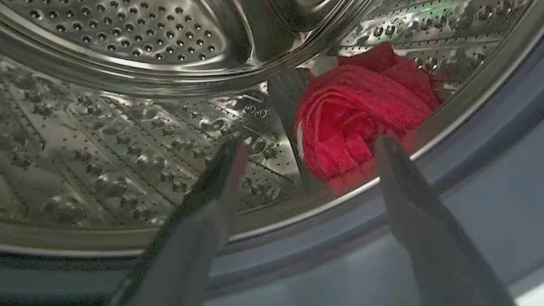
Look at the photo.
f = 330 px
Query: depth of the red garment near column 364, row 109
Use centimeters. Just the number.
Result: 24.5
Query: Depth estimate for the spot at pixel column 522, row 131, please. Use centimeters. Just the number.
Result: 15.9
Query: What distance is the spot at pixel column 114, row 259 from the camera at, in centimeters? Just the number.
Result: 18.5
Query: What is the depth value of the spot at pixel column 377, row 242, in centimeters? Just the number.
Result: 19.9
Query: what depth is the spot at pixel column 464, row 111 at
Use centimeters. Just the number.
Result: 19.3
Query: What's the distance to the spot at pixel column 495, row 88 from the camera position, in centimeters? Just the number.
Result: 17.7
